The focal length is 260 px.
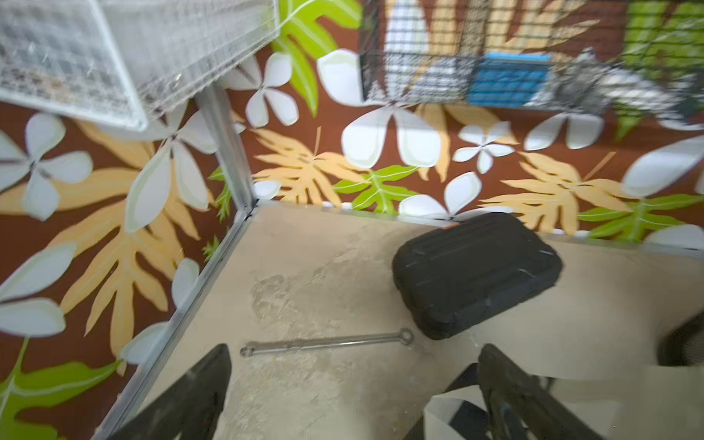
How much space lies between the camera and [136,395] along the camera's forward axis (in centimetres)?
35.6

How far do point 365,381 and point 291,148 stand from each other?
0.407 metres

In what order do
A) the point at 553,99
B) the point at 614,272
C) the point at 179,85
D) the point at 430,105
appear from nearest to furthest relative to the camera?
the point at 179,85 → the point at 553,99 → the point at 430,105 → the point at 614,272

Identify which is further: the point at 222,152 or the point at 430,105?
the point at 222,152

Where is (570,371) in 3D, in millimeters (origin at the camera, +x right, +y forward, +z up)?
(298, 350, -192)

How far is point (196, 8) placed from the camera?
0.216 m

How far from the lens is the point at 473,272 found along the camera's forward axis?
0.375 metres

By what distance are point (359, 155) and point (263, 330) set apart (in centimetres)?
33.3

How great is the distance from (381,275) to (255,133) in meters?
0.357

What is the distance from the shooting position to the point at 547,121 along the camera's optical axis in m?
0.407

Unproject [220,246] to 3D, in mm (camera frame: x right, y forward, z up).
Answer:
(-280, 554, -51)

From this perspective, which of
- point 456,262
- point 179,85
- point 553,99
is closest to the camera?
point 179,85

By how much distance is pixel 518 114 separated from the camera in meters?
0.406

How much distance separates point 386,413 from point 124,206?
1.373ft

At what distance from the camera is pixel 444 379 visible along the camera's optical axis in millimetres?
344

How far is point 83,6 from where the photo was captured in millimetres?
131

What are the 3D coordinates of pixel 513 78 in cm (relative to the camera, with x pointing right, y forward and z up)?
(15.1, 23.7, 12.5)

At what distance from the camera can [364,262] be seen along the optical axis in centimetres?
47.4

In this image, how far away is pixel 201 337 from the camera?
385 millimetres

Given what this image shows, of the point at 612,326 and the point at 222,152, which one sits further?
the point at 222,152

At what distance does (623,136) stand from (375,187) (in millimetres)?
414

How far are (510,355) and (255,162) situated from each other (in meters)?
0.562

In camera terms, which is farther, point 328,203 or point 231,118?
point 328,203
